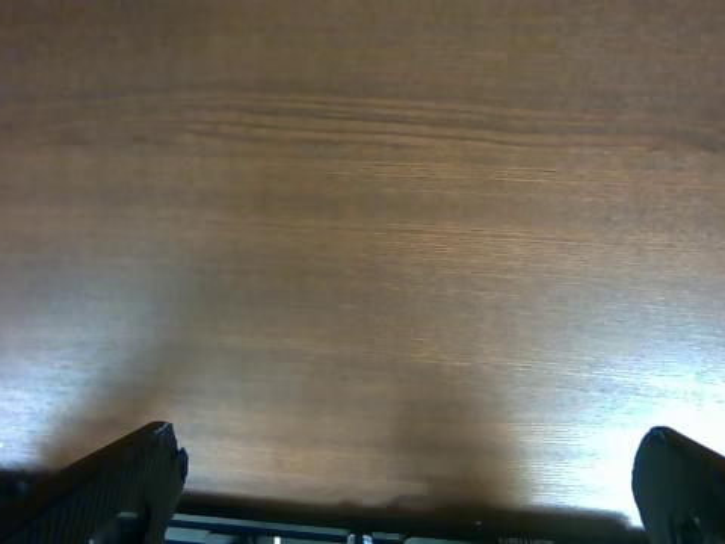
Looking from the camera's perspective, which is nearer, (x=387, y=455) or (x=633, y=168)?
(x=633, y=168)

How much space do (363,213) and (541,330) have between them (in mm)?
174

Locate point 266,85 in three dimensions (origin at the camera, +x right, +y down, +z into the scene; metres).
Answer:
(-0.077, -0.153, 0.409)

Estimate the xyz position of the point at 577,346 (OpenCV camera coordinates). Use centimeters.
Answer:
(17.5, 6.1, 38.3)

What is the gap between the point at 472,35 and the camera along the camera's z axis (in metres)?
0.373

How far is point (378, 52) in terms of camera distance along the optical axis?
389mm

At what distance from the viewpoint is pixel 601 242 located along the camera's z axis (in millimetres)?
371

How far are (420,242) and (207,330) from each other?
0.203 meters

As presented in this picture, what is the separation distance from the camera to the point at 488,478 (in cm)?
41.0

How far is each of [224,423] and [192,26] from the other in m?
0.341

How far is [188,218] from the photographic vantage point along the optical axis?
43.5cm

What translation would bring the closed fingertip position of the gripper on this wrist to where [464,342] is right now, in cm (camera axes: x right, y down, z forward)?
(7.7, 2.4, 30.6)

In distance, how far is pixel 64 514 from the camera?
0.068 meters

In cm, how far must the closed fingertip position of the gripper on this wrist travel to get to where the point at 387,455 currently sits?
35.3

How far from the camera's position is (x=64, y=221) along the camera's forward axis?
0.458 meters

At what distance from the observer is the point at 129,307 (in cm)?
45.6

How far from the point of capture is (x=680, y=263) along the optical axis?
1.184ft

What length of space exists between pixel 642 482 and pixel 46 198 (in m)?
0.509

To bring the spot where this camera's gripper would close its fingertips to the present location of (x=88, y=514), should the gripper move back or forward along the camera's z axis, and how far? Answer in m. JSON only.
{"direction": "back", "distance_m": 0.022}

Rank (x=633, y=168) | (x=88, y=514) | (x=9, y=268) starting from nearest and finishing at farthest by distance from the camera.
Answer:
(x=88, y=514) → (x=633, y=168) → (x=9, y=268)

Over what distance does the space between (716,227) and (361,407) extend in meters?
0.320

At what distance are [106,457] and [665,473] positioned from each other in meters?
0.093

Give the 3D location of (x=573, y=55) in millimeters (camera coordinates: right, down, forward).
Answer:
(162, -166, 360)

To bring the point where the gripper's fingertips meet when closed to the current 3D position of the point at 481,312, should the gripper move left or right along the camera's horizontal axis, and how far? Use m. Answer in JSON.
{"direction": "right", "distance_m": 0.089}

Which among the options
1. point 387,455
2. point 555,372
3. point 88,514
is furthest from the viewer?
point 387,455

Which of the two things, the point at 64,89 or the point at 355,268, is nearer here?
the point at 355,268
